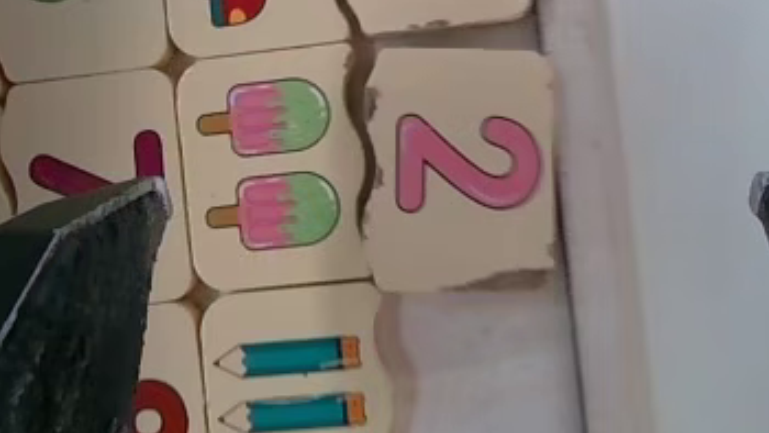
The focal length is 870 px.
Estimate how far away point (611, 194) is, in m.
0.131
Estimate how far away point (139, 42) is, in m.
0.134
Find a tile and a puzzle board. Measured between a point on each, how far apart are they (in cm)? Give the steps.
Tile: pixel (458, 214), depth: about 12.9 cm
Puzzle board: pixel (477, 368), depth: about 13.1 cm
Offset in the image plane: about 2.4 cm
Depth offset = 13.1 - 12.9 = 0.2 cm
Distance = sqrt(offset in the image plane^2 + depth offset^2) = sqrt(2.4^2 + 0.2^2) = 2.4 cm
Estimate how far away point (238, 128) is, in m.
0.133
